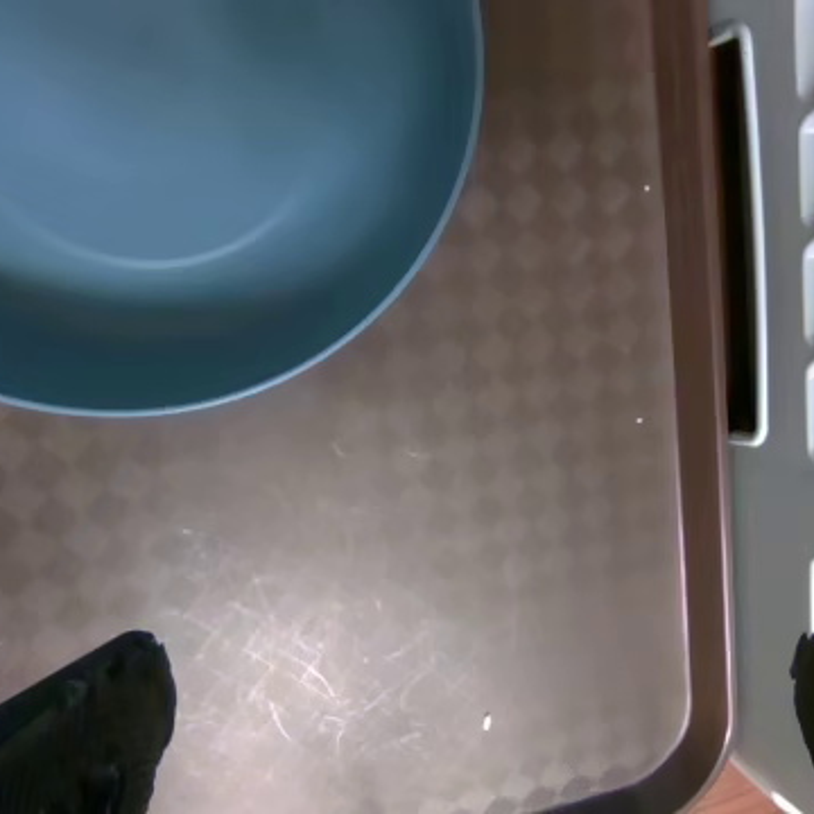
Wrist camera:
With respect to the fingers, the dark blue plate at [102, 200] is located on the left.
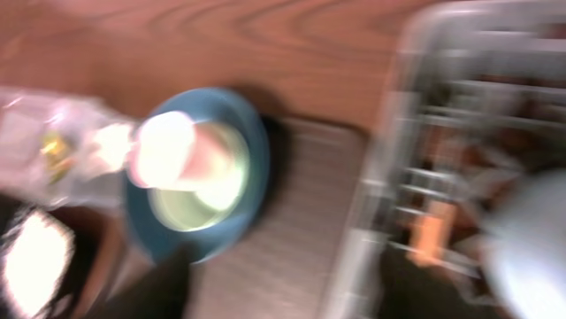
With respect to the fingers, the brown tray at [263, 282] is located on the left.
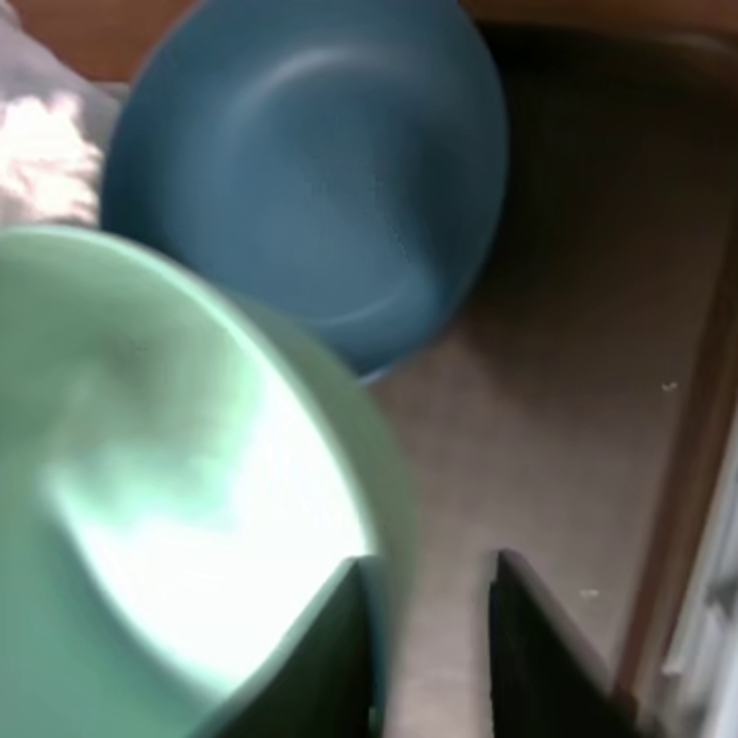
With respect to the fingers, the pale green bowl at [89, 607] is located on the left.
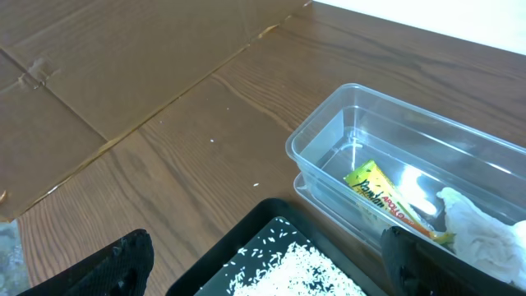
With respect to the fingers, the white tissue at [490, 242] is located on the right.
